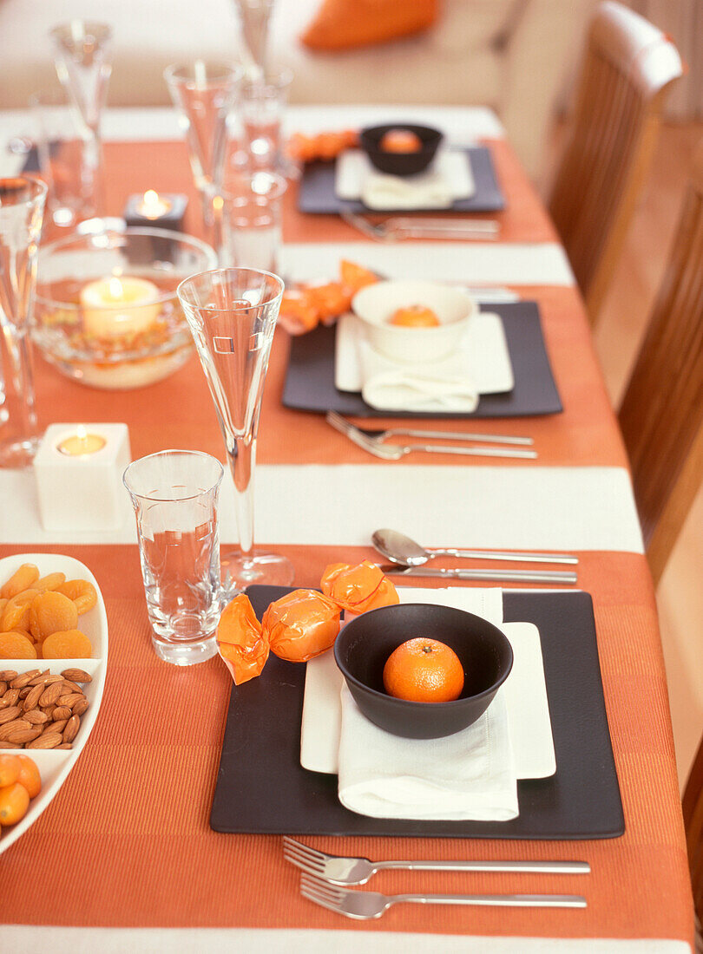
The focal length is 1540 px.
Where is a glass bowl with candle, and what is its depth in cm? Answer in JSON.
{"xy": [115, 304], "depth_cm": 163.4}
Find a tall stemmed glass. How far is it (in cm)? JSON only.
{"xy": [238, 391], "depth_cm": 119.4}
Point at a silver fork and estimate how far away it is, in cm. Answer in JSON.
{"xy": [369, 869], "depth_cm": 103.7}
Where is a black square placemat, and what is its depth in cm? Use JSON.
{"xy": [313, 795], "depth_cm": 108.0}
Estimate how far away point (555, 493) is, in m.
1.441
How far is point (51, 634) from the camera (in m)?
1.176
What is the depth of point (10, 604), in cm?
120.0
